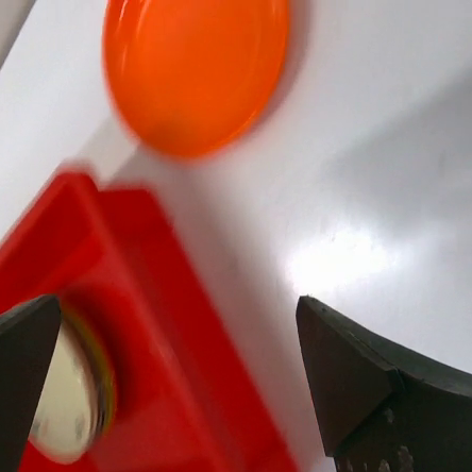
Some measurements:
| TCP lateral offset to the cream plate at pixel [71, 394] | left by 10.4 cm |
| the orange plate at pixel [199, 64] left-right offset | right by 0.9 cm |
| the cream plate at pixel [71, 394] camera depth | 37.8 cm |
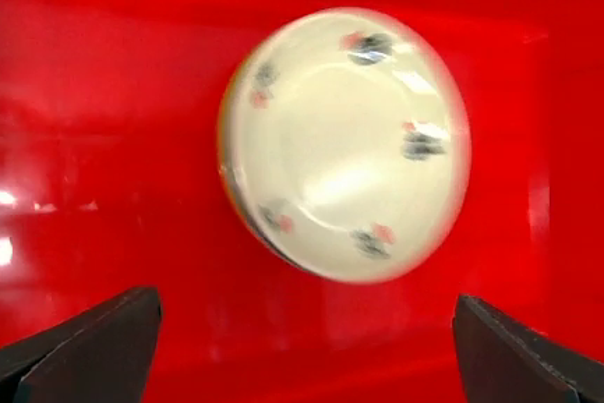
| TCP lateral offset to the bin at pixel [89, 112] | left by 12.1 cm |
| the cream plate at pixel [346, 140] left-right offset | right by 1.7 cm |
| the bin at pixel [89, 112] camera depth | 29.2 cm |
